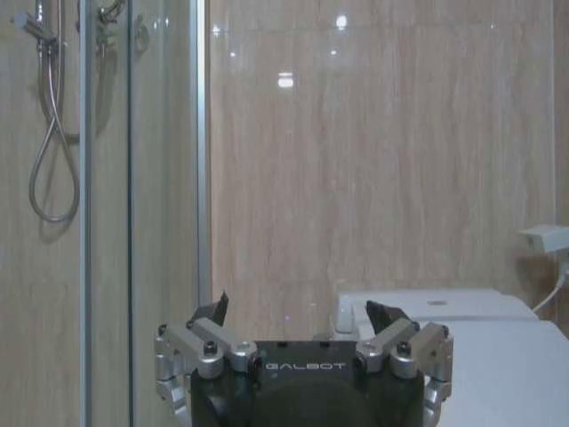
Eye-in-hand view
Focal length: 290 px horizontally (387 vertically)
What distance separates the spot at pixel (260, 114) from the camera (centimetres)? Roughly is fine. 91
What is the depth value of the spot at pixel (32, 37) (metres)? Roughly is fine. 0.97
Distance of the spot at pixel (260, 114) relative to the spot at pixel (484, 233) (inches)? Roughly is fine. 28
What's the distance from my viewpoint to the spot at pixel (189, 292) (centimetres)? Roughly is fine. 82
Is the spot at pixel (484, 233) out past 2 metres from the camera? No
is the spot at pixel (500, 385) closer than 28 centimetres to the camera No
